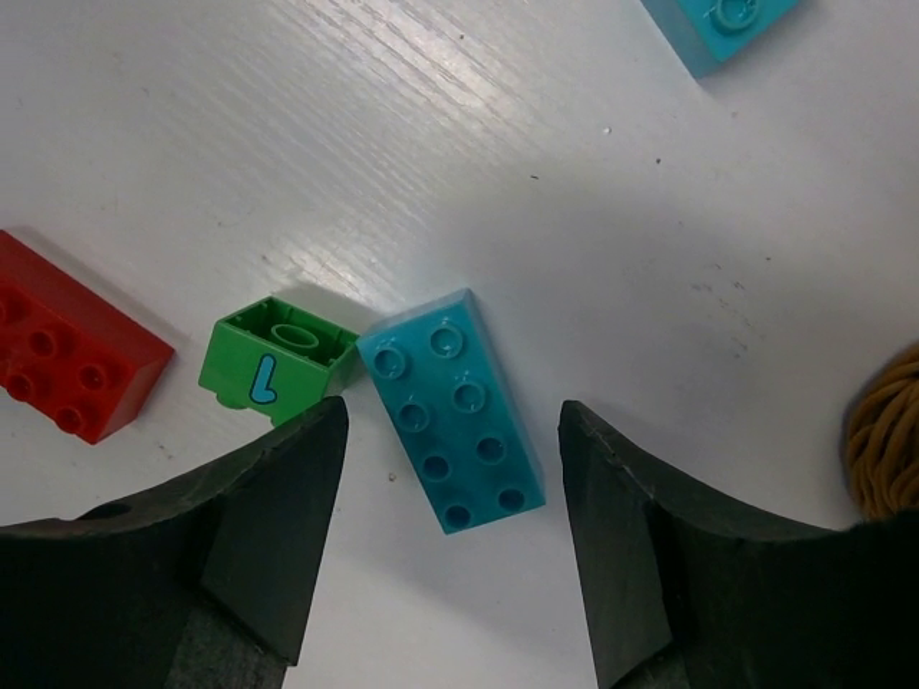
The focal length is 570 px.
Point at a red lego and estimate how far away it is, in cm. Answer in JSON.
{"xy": [71, 358], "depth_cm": 15.8}
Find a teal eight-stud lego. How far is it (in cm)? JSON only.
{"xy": [453, 409], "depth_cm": 15.1}
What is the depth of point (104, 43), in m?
0.149
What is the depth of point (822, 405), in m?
0.162
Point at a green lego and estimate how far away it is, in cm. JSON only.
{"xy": [276, 361], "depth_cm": 14.2}
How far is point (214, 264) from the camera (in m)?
0.164
